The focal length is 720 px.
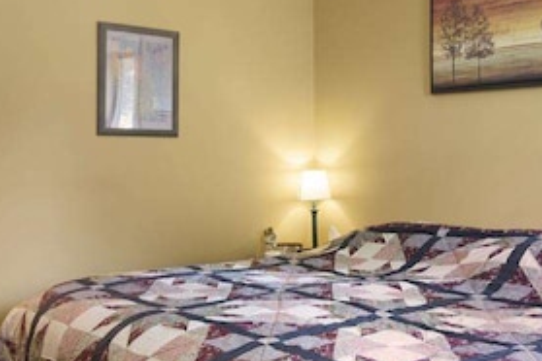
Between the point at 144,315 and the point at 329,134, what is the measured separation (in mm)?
2348

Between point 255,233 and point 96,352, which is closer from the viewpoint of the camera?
point 96,352

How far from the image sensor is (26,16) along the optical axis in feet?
10.9

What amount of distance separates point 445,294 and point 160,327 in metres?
1.18

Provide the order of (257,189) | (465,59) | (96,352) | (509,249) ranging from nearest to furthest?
(96,352) → (509,249) → (465,59) → (257,189)

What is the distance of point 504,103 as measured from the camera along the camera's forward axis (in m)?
3.44

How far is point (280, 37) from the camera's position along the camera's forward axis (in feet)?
14.2

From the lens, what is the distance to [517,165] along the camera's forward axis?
11.1ft

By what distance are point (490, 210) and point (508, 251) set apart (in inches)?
25.5

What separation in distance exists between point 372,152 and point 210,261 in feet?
3.62

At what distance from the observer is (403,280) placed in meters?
3.01

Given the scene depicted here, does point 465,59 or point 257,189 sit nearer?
point 465,59

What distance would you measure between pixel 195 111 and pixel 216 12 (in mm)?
587

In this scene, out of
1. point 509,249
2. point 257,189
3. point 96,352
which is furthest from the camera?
point 257,189

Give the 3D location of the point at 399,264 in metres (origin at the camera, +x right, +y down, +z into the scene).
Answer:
(0.57, 0.38, 3.23)

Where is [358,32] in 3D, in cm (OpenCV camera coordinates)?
(51, -87, 419)

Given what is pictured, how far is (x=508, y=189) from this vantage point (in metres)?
3.43

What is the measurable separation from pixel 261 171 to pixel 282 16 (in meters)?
0.96

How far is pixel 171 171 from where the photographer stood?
386cm

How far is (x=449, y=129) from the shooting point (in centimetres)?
368

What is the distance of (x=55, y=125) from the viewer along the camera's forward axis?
343cm

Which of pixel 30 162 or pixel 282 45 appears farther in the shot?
pixel 282 45

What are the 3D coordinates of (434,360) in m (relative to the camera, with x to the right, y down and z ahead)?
(0.42, 0.46, 1.85)
